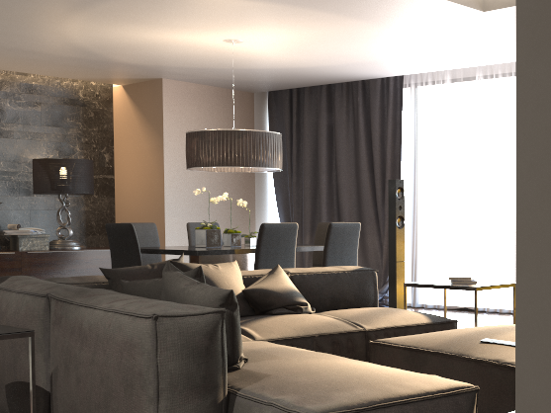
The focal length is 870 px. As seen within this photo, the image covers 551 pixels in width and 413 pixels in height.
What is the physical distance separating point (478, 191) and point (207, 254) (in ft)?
11.5

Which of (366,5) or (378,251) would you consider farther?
(378,251)

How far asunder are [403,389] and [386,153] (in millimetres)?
6770

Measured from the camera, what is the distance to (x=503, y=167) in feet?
28.9

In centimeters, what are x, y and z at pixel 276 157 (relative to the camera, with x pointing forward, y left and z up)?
(741, -2, 41)

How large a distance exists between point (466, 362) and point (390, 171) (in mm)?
5968

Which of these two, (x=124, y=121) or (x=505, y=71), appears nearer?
(x=505, y=71)

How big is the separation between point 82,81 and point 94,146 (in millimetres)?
720

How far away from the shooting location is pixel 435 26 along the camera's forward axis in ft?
22.3

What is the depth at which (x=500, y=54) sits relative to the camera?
7874mm

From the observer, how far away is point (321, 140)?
399 inches

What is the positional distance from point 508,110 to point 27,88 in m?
5.04

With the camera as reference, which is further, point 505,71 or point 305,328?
point 505,71

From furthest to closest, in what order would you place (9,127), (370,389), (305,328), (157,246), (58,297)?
(9,127) > (157,246) > (305,328) > (58,297) > (370,389)

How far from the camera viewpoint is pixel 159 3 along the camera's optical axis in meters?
6.39

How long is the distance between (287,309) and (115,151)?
5.87m

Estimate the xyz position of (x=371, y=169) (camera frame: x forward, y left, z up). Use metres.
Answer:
(9.81, -1.08, 0.42)

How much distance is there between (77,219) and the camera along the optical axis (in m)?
10.1

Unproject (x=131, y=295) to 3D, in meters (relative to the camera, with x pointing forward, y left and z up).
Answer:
(3.51, 0.55, -0.35)

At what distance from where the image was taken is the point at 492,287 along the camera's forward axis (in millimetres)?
5400

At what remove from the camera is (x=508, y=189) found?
8.76m

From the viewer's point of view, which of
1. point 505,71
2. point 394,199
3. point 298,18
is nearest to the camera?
point 394,199

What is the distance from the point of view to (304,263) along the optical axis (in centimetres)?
1019
